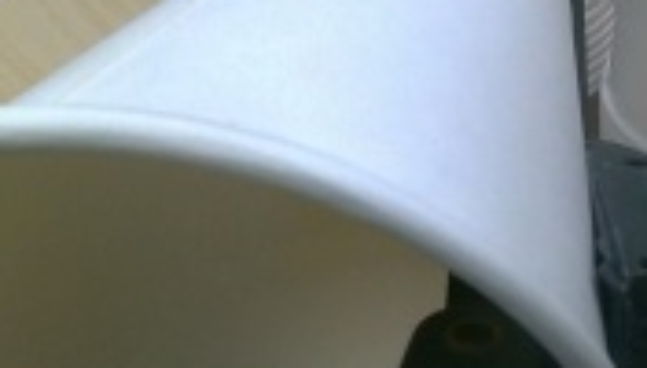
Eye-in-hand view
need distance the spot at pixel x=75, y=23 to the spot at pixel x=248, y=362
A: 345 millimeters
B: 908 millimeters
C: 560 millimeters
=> A
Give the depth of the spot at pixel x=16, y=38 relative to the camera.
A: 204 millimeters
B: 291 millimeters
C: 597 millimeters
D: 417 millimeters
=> D
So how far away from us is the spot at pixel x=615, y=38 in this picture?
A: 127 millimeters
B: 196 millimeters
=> B
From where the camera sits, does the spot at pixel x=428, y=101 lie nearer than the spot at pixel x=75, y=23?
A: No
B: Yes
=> B
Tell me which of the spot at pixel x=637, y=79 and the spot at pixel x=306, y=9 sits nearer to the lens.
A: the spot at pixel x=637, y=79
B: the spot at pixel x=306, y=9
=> B
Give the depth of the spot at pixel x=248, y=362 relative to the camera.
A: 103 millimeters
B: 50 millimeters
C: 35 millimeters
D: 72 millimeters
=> A
